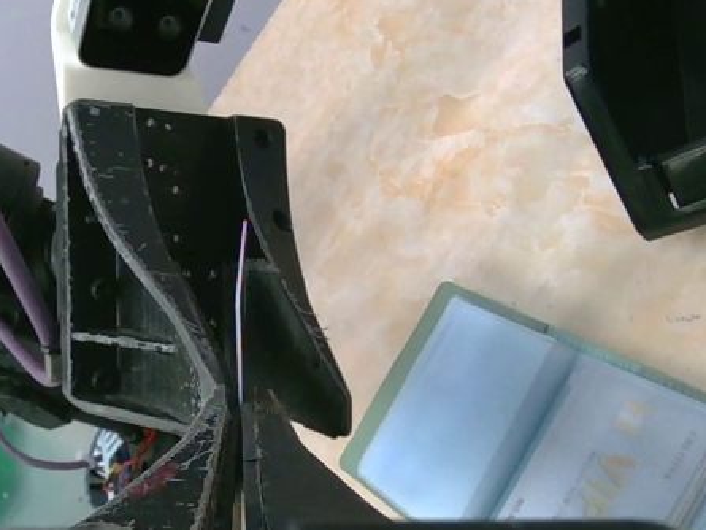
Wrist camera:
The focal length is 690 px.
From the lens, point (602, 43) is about 9.8 inches away.
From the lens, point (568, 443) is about 10.5 inches away.
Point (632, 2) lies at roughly 11.1 inches from the camera.
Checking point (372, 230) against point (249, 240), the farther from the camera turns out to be point (372, 230).
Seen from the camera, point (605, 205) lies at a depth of 12.4 inches.
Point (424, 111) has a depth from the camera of 17.1 inches.
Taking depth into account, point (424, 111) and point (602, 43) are 7.5 inches apart.
